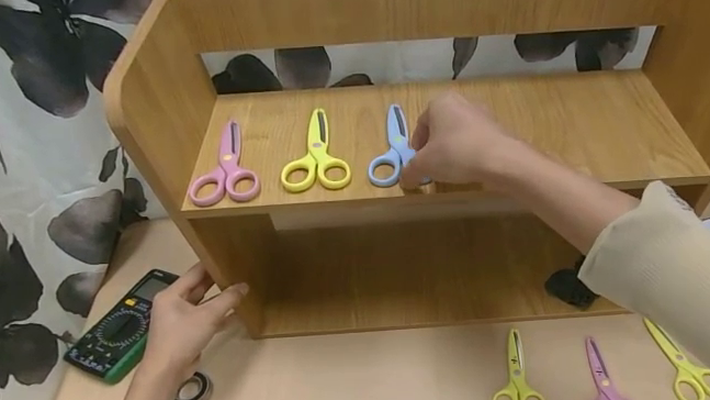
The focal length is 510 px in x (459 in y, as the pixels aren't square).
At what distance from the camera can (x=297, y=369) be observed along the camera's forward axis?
624 mm

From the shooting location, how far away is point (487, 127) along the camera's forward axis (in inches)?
13.80

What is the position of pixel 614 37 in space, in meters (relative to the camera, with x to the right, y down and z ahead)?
(0.304, -0.209, 0.605)

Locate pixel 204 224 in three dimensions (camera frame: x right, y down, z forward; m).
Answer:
(-0.150, 0.029, 0.542)

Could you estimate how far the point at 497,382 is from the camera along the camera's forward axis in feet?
1.859

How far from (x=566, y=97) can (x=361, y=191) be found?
0.258 m

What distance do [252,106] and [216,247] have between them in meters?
0.173

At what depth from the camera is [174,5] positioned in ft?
1.711

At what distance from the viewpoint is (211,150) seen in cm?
53.7

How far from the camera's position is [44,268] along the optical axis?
2.282ft

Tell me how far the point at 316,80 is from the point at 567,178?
0.413 meters

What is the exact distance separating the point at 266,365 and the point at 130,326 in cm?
18.6

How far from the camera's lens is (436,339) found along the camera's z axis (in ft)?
2.038

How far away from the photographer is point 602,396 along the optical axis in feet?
1.748

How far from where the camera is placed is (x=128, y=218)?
86.3 centimetres

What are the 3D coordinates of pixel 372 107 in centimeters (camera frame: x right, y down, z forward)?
(2.0, -10.8, 57.2)

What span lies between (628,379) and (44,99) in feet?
2.432
